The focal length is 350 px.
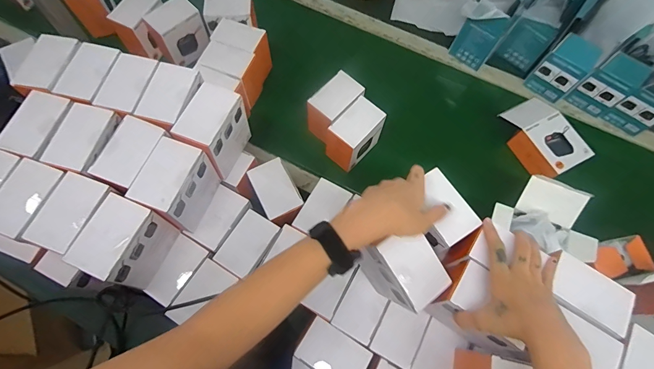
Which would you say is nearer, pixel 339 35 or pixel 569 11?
pixel 569 11

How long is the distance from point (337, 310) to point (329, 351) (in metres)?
0.057

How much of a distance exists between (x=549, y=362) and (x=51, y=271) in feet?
2.173

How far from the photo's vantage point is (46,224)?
1.436 ft

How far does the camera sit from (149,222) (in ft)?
1.457

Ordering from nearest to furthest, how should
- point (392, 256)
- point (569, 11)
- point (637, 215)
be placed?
point (392, 256), point (569, 11), point (637, 215)

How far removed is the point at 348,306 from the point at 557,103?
682 millimetres

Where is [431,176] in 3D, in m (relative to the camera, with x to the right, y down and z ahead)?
(0.146, -0.011, 0.481)

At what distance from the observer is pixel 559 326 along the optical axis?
345mm

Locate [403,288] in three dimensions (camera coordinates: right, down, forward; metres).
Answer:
(0.091, 0.124, 0.412)

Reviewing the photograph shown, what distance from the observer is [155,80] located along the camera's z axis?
515 mm

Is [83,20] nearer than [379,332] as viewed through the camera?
No

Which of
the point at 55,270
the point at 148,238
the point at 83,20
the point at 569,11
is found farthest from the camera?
the point at 83,20

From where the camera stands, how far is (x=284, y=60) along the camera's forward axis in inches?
37.26

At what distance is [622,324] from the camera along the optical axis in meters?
0.417

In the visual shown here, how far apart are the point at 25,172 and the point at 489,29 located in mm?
848

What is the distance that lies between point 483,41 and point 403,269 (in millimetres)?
597

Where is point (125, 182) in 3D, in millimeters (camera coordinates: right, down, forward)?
(-267, -3, 457)

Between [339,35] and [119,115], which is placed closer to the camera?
[119,115]

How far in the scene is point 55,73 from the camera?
1.697 feet

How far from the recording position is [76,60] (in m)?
0.524

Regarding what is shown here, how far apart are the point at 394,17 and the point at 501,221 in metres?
0.584

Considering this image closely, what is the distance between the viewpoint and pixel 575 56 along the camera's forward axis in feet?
2.310
